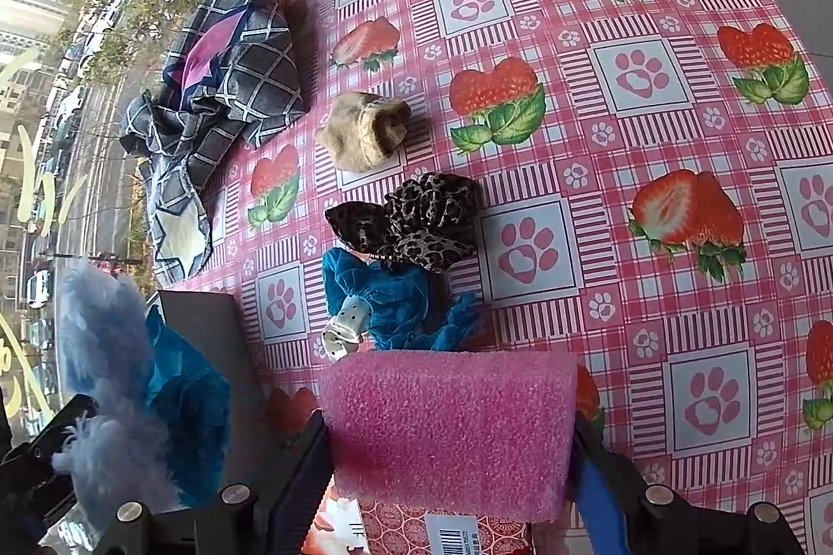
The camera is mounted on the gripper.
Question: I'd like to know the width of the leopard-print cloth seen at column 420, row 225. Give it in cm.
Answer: About 9.7 cm.

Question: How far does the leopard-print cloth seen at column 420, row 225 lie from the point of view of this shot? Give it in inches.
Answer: That's 10.8 in.

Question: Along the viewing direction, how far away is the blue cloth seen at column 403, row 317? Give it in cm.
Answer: 26.9 cm.

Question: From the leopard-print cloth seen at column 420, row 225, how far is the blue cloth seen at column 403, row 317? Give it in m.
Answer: I get 0.067 m.

